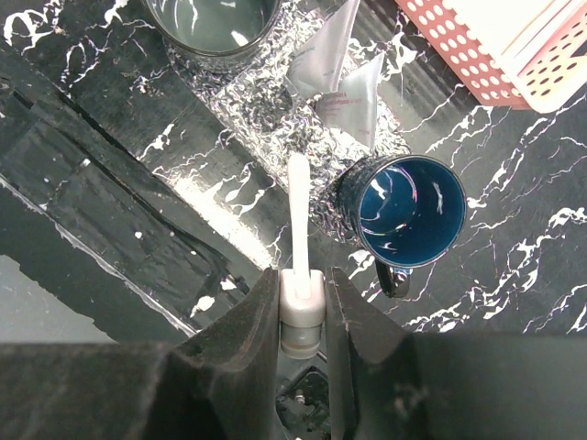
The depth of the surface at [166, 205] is 0.37 meters.
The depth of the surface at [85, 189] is 0.36 meters.
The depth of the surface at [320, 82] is 0.22 meters.
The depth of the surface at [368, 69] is 0.22 meters.
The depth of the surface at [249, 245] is 0.39 meters.
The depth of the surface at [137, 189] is 0.37 meters.
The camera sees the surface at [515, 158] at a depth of 0.40 meters.
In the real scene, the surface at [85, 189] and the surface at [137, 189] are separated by 0.04 meters, point to point.
